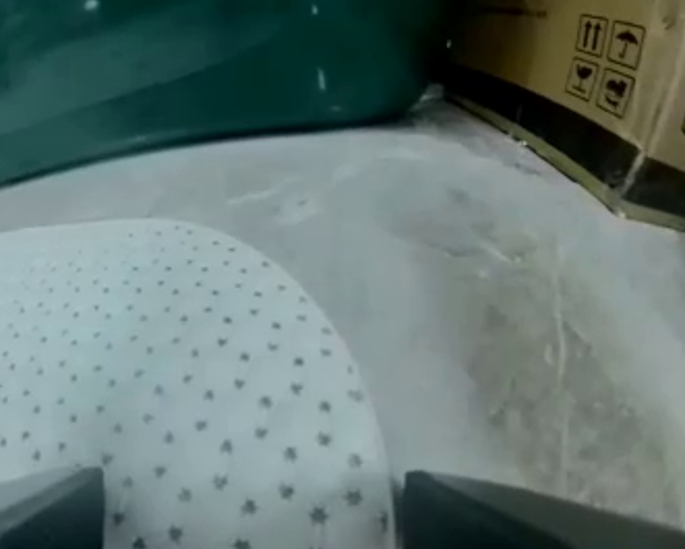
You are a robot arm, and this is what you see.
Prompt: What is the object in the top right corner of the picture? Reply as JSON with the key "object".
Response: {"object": "cardboard box"}

Prompt: From this vantage point, how far off is the spot at pixel 477,295?
Response: about 18.3cm

Prompt: The spot at pixel 481,253 — depth?
Response: about 21.5cm

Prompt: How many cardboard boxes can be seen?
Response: There is one cardboard box in view.

Prompt: Need depth of the spot at pixel 307,382 from the camera.
Response: about 12.6cm

Prompt: Compare the depth of the mat at 92,351 and the spot at pixel 5,146; which is closer to the camera?
Response: the mat at 92,351

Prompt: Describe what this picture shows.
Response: A white item with a pattern of small grey stars lies on a scuffed grey surface, with a shiny dark green object and part of a cardboard box behind it and dark gripper tips at the bottom edge.

